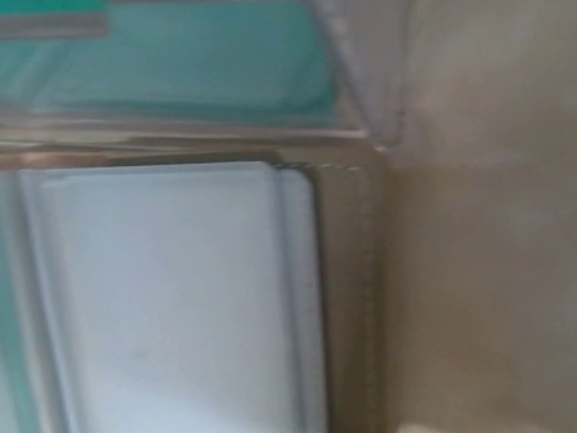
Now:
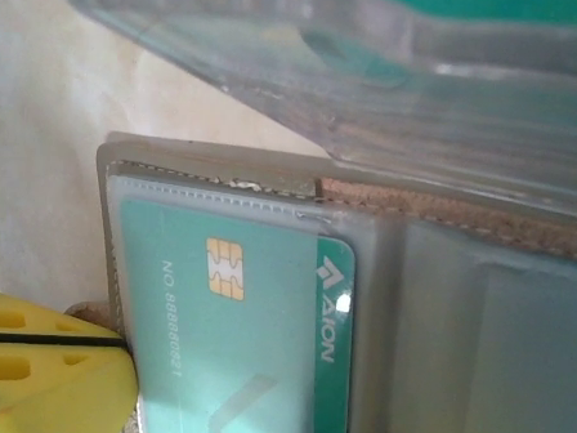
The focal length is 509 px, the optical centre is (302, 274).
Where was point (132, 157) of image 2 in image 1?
out of view
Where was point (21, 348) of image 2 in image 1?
out of view
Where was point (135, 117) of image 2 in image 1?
out of view
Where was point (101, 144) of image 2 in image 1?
out of view
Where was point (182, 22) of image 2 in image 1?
out of view
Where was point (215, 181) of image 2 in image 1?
out of view
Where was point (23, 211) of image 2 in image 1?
out of view
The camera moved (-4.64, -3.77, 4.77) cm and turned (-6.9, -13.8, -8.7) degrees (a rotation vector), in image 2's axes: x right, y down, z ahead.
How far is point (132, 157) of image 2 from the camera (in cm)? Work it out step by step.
Match in image 1: out of view, so can't triangulate
Estimated depth ≈ 10.9 cm
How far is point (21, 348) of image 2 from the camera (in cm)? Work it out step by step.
Match in image 1: out of view, so can't triangulate
Estimated depth ≈ 10.6 cm
